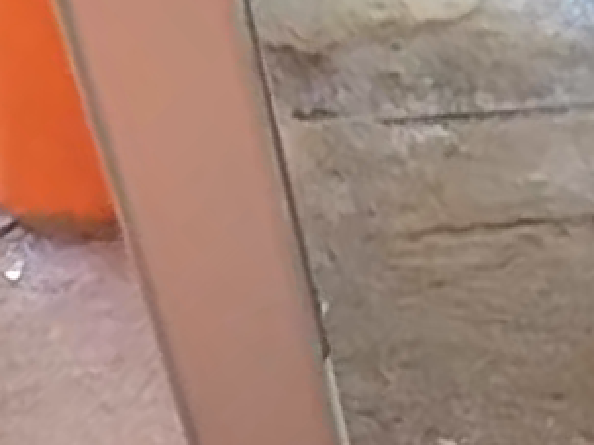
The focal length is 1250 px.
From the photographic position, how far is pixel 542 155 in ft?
5.320

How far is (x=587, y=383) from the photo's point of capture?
122.2cm

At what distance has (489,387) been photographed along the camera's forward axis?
4.021 ft

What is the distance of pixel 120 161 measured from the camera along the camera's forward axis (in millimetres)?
254

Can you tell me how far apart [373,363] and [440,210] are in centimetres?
30.6

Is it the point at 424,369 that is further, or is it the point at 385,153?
the point at 385,153

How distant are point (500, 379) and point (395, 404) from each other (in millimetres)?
110

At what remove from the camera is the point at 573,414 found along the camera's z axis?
118.1 centimetres

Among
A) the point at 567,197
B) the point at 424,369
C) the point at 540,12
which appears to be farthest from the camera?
the point at 540,12

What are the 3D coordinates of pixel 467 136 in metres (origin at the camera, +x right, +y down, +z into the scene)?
(0.229, -0.117, 1.695)

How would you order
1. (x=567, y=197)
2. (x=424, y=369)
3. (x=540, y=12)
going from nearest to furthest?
(x=424, y=369)
(x=567, y=197)
(x=540, y=12)

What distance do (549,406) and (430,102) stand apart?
0.742 meters

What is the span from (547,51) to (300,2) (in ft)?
1.377

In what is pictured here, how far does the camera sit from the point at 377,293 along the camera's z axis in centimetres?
136.9

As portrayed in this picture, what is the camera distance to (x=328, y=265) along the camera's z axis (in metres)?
1.436

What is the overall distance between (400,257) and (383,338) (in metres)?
0.154

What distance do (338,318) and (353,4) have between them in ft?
2.916

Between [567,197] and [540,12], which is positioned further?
[540,12]

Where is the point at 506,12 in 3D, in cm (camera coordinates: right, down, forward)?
(34.5, -34.6, 206.3)

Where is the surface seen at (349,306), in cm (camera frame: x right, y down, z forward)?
(5.6, 9.0, 134.4)

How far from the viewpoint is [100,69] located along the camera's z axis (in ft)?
0.801

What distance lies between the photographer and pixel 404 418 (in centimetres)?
119.0
